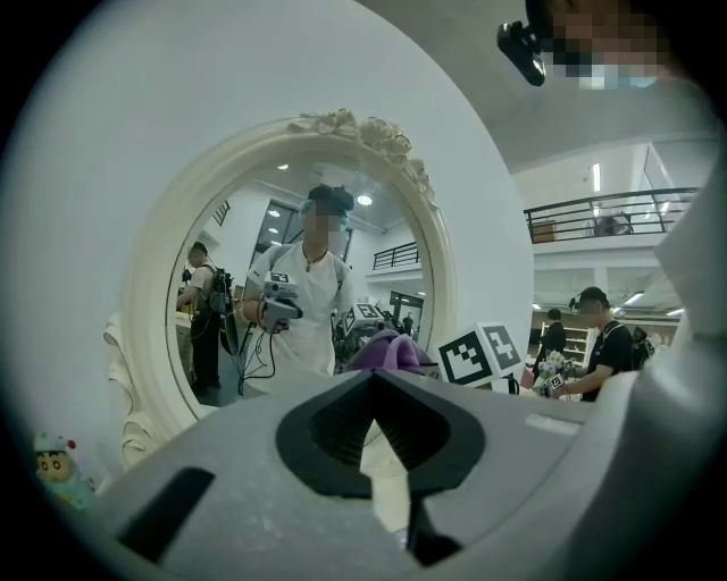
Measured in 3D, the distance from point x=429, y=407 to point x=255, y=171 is 31.3 centimeters.
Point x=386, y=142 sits 24.8 centimeters from the camera.
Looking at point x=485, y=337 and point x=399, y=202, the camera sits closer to point x=485, y=337.
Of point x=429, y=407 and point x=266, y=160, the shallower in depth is point x=429, y=407.
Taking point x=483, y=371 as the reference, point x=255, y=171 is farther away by 4.4 centimeters.
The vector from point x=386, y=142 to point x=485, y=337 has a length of 33.4 centimeters.
